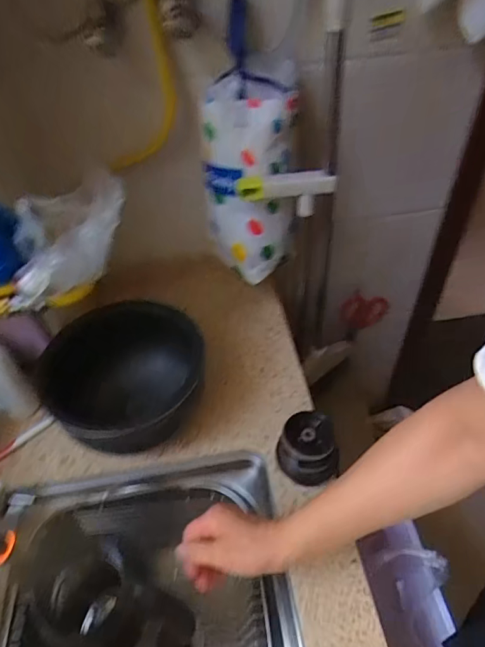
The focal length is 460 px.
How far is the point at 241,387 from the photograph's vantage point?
729mm

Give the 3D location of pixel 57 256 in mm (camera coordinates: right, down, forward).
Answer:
(-204, -74, 502)

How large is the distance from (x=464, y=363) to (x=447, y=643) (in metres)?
0.92

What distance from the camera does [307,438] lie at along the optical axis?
0.59m

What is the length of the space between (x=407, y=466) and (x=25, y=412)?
558mm

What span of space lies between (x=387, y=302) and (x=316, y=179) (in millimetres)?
572

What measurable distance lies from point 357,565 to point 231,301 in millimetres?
477

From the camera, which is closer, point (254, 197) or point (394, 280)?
point (254, 197)

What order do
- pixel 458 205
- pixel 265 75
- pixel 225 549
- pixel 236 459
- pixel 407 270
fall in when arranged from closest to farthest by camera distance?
1. pixel 225 549
2. pixel 265 75
3. pixel 236 459
4. pixel 458 205
5. pixel 407 270

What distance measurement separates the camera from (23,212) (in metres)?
0.52

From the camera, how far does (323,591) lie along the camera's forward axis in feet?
1.77

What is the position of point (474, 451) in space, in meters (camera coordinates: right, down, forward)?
(0.193, 0.106, 0.378)

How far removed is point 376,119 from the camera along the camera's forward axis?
82.1cm

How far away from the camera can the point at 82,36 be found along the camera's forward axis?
572 mm

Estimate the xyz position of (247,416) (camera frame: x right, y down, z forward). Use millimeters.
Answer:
(7, 143, 697)

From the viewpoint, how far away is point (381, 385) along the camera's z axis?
1335 millimetres

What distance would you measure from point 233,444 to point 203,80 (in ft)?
1.64

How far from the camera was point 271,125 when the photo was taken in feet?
1.95

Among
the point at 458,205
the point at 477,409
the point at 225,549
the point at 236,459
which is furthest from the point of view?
the point at 458,205

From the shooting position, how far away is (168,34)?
1.936 ft

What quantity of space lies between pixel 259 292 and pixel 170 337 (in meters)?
0.24

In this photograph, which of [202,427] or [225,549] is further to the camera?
[202,427]

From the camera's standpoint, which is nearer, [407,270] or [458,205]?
[458,205]
